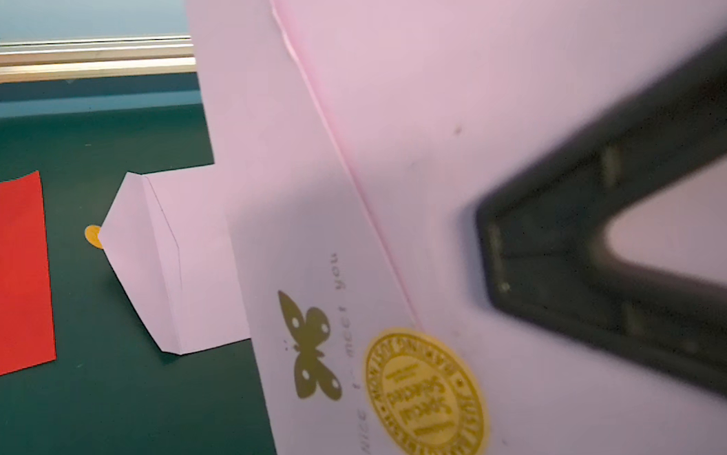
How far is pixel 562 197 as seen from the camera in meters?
0.06

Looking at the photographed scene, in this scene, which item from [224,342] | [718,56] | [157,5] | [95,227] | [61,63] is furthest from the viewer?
[157,5]

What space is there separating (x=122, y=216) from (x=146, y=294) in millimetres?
84

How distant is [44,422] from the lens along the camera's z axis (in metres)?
0.27

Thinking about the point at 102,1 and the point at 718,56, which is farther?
the point at 102,1

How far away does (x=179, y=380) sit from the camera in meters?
0.32

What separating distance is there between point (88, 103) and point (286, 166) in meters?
0.53

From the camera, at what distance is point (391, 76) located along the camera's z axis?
0.261ft

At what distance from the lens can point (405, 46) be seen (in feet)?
0.26

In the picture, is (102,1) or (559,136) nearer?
(559,136)

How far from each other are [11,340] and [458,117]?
1.226 feet

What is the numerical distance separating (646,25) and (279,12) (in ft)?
0.19

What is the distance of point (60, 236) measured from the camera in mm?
376

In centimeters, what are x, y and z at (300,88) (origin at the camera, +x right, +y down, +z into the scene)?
(-1.3, -2.4, 8.8)

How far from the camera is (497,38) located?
7.0 cm

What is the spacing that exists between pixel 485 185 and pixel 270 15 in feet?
0.17

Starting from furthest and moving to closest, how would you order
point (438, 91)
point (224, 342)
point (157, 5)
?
point (157, 5) > point (224, 342) > point (438, 91)

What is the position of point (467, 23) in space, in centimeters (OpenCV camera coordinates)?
(1.4, -2.7, 7.2)

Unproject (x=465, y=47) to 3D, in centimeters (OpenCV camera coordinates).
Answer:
(1.4, -2.4, 7.3)

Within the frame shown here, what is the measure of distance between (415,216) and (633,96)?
0.104 feet

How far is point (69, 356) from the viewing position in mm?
308

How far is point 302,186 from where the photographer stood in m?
0.09
